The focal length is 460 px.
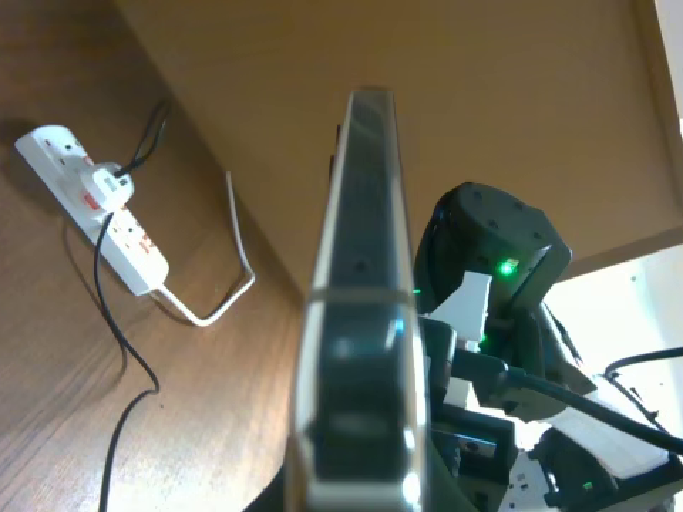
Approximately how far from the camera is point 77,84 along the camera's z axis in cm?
62.7

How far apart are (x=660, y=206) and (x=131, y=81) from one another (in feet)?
3.106

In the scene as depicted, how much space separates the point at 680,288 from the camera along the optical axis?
266.2 centimetres

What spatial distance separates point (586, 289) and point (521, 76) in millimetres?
2248

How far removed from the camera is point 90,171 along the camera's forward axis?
501 millimetres

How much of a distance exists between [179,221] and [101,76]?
23.1 centimetres

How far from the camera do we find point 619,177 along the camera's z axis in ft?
2.642

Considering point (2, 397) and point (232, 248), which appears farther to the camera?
point (232, 248)

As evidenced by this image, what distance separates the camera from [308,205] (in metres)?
0.937

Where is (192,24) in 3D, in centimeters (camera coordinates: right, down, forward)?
(-25.9, -40.5, 82.4)

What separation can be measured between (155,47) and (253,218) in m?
0.352

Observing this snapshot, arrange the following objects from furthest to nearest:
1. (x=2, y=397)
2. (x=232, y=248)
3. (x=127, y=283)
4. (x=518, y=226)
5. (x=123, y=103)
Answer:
(x=232, y=248), (x=123, y=103), (x=127, y=283), (x=2, y=397), (x=518, y=226)

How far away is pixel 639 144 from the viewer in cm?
77.6

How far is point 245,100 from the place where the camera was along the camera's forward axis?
0.866 m

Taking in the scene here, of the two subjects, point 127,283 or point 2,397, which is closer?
point 2,397

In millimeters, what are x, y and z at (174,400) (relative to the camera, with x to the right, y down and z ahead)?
(-193, 168, 550)

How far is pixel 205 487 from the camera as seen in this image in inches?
21.16
